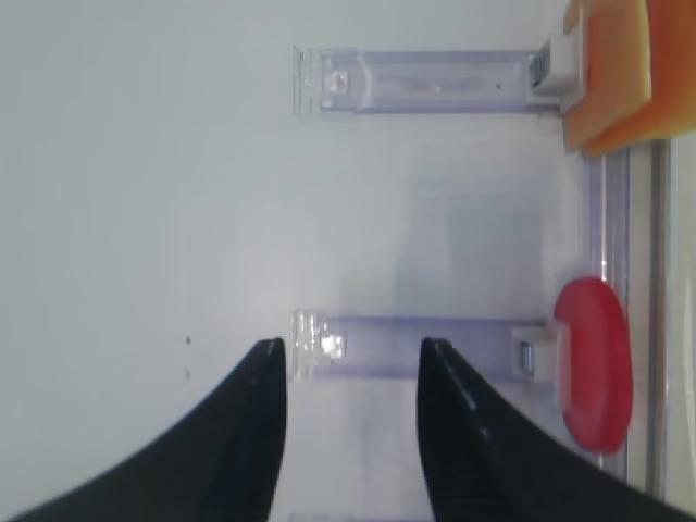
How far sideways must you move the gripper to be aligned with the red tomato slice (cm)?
right by 11.1 cm
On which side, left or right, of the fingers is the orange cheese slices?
right
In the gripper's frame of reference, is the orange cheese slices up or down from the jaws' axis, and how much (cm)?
up by 5.2 cm
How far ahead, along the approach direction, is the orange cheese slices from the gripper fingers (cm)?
14.5 cm
